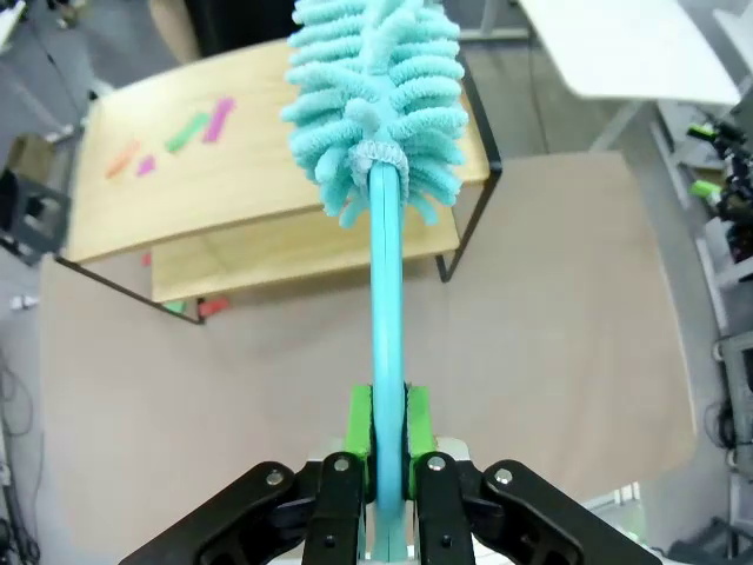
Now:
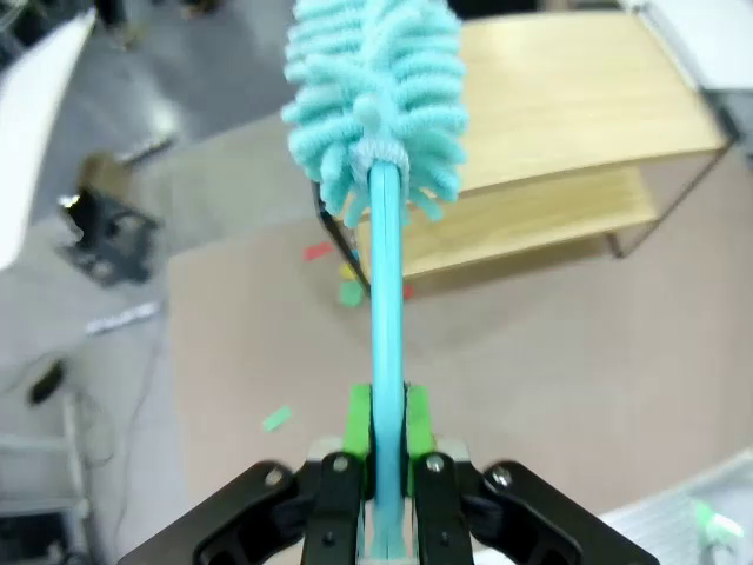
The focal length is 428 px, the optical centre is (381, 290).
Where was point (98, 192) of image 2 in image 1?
[19, 176]
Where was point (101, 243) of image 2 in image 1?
[21, 224]
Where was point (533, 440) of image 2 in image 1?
hidden
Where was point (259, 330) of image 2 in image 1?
[102, 329]
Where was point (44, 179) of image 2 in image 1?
out of view
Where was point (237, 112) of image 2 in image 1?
hidden
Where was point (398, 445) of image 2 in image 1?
moved
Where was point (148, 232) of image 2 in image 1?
[66, 214]
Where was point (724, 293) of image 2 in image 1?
[573, 323]
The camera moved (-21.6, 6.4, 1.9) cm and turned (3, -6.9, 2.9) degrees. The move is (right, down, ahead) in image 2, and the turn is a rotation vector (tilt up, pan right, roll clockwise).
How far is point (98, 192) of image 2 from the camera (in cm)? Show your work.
In image 1: (19, 176)
Lens distortion: too large to triangulate
Estimated depth: about 153.2 cm
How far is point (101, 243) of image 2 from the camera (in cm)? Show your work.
In image 1: (21, 224)
Lens distortion: too large to triangulate
Estimated depth: about 152.7 cm
